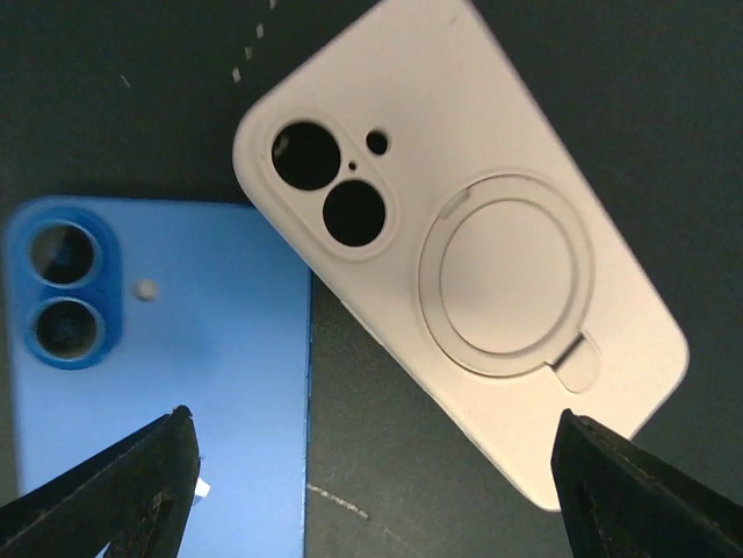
Which way should the camera turn, left or right, for the blue case @ (217, 345) to still be visible after whatever is at the centre of the current view has left the frame? Left
Does hugging the right side of the frame give less or more clearance from the white phone case @ (499, 281) than hugging the left side? Less
